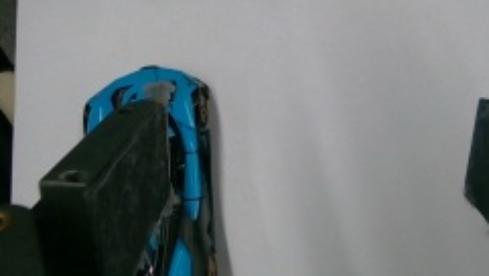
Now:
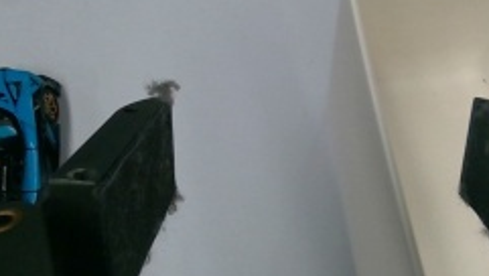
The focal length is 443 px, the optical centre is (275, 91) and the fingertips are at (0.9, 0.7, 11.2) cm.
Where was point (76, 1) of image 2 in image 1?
[221, 2]
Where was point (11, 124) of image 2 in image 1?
[168, 125]
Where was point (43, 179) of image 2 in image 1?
[205, 186]
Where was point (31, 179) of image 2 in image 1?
[193, 186]
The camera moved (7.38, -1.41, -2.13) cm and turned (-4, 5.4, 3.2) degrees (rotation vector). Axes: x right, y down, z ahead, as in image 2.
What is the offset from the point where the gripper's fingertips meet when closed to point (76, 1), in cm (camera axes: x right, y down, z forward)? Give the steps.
Match in image 1: (221, 2)
Lens distortion: small
Corrected for the turn = (221, 2) rotated by (4, -5.4, -3.2) degrees = (171, -28)
Disparity in x = 171 − 76 = 95 px
Pixels from centre = 171 − 275 = -104 px
Depth = (focal length × move right − pixels from centre × move ahead) ÷ disparity = (443 × 7.38 − (-104) × (-2.13)) ÷ 95 = (3269.34 − 221.52) ÷ 95 = 3047.82 ÷ 95 = 32.1 cm
Right of the camera ≈ -14.6 cm
Down from the camera ≈ -6.6 cm
From the fingertips = (right, down, depth) − fingertips = (-14.6, -6.6, 32.1) − (0.9, 0.7, 11.2) = (-15.5, -7.3, 20.9) cm
Is that point where the fingertips would close? no
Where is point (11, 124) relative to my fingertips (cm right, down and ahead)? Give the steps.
Match in image 1: (168, 125)
Lens distortion: small
Corrected for the turn = (168, 125) rotated by (4, -5.4, -3.2) degrees = (124, 102)
Disparity in x = 124 − 11 = 113 px
Pixels from centre = 124 − 275 = -151 px
Depth = (focal length × move right − pixels from centre × move ahead) ÷ disparity = (443 × 7.38 − (-151) × (-2.13)) ÷ 113 = (3269.34 − 321.63) ÷ 113 = 2947.71 ÷ 113 = 26.1 cm
Right of the camera ≈ -15.7 cm
Down from the camera ≈ 2.0 cm
From the fingertips = (right, down, depth) − fingertips = (-15.7, 2.0, 26.1) − (0.9, 0.7, 11.2) = (-16.6, 1.3, 14.9) cm
Is that point where the fingertips would close? no
